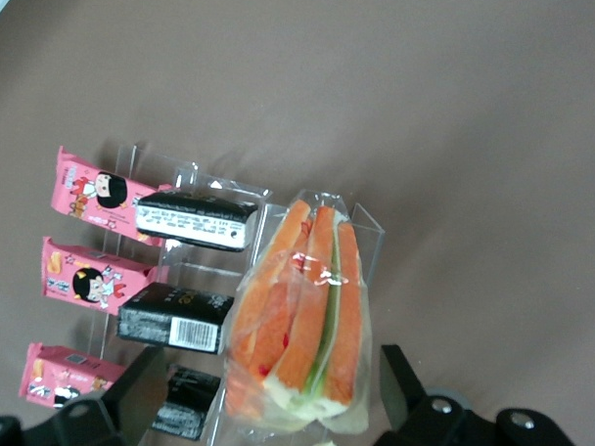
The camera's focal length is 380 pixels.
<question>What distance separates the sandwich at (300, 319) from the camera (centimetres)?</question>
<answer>Around 15.0 centimetres</answer>
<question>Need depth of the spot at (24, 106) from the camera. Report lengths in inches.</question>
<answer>Around 15.4 inches</answer>
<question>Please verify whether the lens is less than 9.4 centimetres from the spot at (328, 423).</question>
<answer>No</answer>
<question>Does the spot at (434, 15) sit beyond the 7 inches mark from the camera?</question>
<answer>Yes</answer>
